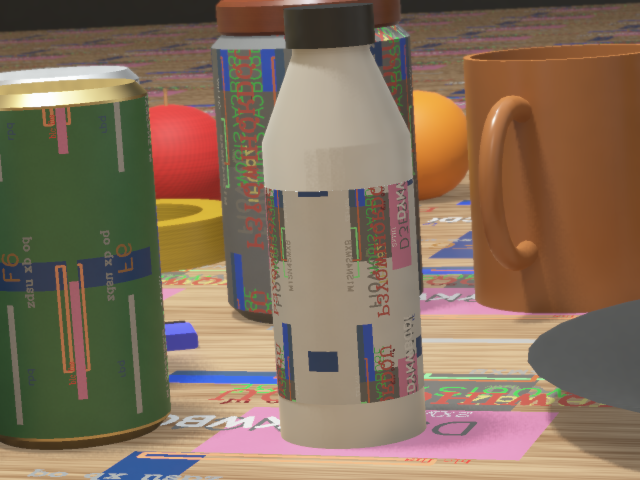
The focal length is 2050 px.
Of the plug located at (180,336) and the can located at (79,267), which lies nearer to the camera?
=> the can
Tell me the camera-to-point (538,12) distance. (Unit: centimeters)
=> 344.9 centimeters
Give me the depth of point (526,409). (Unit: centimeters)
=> 71.7 centimeters
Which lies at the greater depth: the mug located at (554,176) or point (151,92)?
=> point (151,92)
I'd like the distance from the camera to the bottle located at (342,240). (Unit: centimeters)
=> 66.7 centimeters
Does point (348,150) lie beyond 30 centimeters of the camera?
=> yes
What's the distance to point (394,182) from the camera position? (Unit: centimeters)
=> 67.3 centimeters
